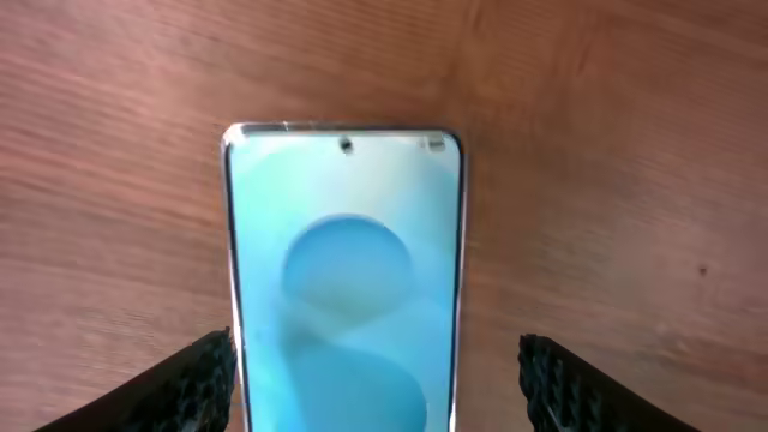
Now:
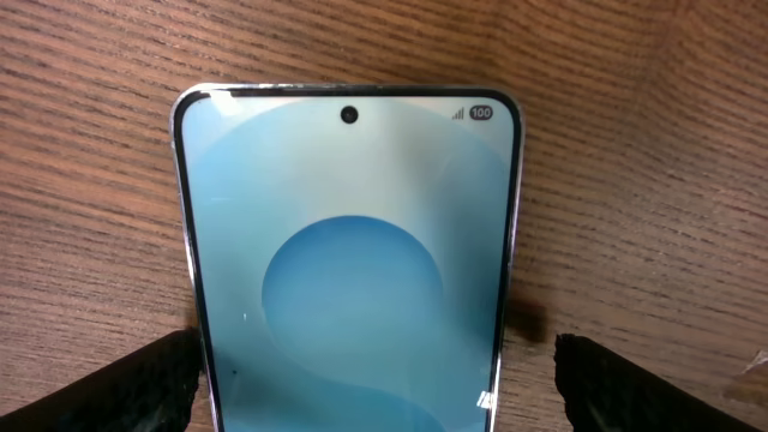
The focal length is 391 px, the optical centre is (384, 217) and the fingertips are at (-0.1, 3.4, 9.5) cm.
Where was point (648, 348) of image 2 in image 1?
[576, 322]
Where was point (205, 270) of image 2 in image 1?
[241, 259]
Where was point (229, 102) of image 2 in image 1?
[262, 139]
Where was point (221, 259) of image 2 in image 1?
[253, 246]
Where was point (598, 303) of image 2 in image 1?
[536, 284]
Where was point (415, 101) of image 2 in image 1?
[392, 136]
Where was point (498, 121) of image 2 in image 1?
[449, 150]
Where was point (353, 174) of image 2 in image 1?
[350, 186]
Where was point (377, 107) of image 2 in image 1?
[367, 139]
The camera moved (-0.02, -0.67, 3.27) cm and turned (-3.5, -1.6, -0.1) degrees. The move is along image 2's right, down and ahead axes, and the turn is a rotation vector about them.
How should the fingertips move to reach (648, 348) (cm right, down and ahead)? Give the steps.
Same point in image 1: (576, 322)
Lens distortion: small
Without the rotation = (576, 322) rotated by (3.5, 1.6, 0.1) degrees = (587, 298)
Disparity in x = 587 − 648 = -61 px
Pixels from centre = 587 − 384 = 203 px
Depth = (focal length × move right − pixels from centre × move ahead) / disparity = (391 × (-0.02) − 203 × 3.27) / (-61) = (-7.82 − 663.81) / (-61) = -671.63 / (-61) = 11.0 cm
Right of the camera = (x − centre x) × depth / focal length = (648 − 384) × 11.0 / 391 = 7.4 cm
Down from the camera = (y − centre y) × depth / focal length = (348 − 217) × 11.0 / 391 = 3.7 cm
Offset = (right, down, depth) − fingertips = (7.4, 3.7, 11.0) − (-0.1, 3.4, 9.5) = (7.5, 0.3, 1.5) cm
Would closing now pinch that exact spot? no
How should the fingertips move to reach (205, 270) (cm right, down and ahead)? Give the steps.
Same point in image 1: (241, 259)
Lens distortion: small
Without the rotation = (241, 259) rotated by (3.5, 1.6, 0.1) degrees = (254, 234)
Disparity in x = 254 − 205 = 49 px
Pixels from centre = 254 − 384 = -130 px
Depth = (focal length × move right − pixels from centre × move ahead) / disparity = (391 × (-0.02) − (-130) × 3.27) / 49 = (-7.82 − (-425.1)) / 49 = 417.28 / 49 = 8.5 cm
Right of the camera = (x − centre x) × depth / focal length = (205 − 384) × 8.5 / 391 = -3.9 cm
Down from the camera = (y − centre y) × depth / focal length = (270 − 217) × 8.5 / 391 = 1.2 cm
Offset = (right, down, depth) − fingertips = (-3.9, 1.2, 8.5) − (-0.1, 3.4, 9.5) = (-3.8, -2.2, -1.0) cm
Would closing now pinch that exact spot? no
